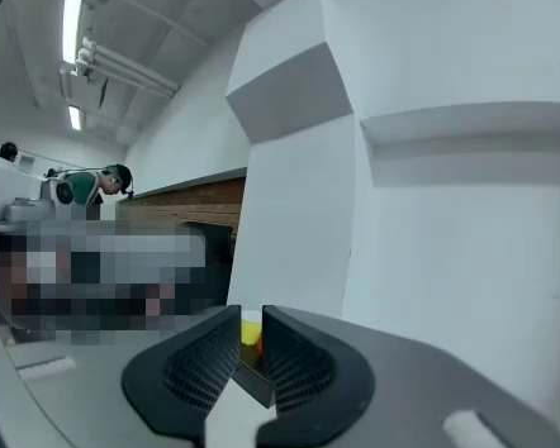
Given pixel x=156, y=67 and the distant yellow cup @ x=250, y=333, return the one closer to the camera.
distant yellow cup @ x=250, y=333
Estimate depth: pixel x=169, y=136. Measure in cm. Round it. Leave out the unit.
161
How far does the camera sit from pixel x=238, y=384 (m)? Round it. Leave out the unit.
0.38
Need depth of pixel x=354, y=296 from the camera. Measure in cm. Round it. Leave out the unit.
47
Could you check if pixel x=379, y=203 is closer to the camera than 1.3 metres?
yep
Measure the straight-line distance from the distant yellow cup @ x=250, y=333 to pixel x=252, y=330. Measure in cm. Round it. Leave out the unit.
1
